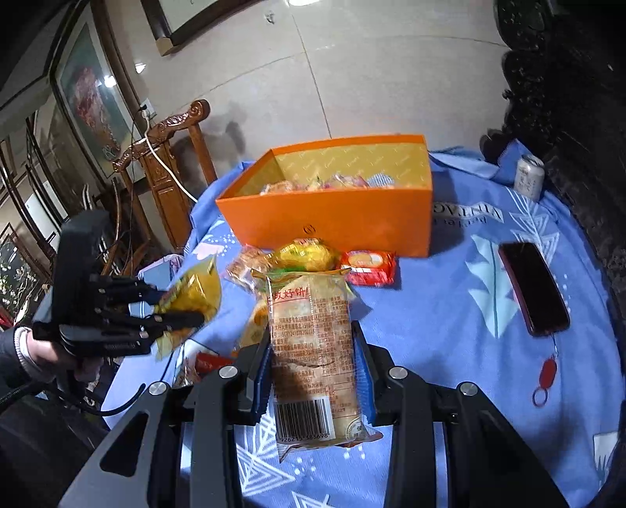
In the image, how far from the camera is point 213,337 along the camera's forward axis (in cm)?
32.5

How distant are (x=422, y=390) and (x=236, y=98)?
75.4 centimetres

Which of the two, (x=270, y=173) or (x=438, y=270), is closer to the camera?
(x=438, y=270)

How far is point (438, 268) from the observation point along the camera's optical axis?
0.985ft

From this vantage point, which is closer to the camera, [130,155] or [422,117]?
[422,117]

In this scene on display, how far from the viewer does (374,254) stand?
12.91 inches

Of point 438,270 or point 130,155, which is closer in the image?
point 438,270

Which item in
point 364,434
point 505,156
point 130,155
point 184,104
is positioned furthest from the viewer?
point 130,155

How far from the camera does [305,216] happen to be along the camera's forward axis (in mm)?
333

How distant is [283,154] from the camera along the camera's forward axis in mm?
494

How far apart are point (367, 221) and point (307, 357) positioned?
24.0 centimetres

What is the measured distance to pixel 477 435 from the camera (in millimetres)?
43

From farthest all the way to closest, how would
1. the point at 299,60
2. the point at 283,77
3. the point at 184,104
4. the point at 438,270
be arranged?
the point at 184,104 → the point at 283,77 → the point at 299,60 → the point at 438,270

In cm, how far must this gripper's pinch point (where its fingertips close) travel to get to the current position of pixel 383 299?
18.9

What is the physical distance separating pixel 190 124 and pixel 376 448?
29.02 inches

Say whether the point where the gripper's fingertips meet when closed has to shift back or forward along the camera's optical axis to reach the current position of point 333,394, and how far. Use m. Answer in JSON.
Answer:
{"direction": "back", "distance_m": 0.039}

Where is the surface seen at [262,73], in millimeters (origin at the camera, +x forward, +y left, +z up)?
(468, 135, 503)

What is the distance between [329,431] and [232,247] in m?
0.437

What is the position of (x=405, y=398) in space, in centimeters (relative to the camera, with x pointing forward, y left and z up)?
(6.2, -2.8, -4.0)

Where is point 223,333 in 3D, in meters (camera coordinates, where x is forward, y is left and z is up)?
(0.325, 0.132, -0.098)

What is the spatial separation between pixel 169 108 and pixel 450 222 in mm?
924

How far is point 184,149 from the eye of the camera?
739mm

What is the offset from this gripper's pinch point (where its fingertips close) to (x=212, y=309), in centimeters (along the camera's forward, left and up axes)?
(8.5, 9.9, -0.5)

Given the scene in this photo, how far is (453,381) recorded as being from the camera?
198 mm

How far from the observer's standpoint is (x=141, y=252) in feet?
2.832

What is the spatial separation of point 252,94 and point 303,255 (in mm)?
521

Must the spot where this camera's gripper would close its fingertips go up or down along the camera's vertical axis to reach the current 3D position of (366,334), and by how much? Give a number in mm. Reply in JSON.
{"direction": "down", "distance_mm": 43}
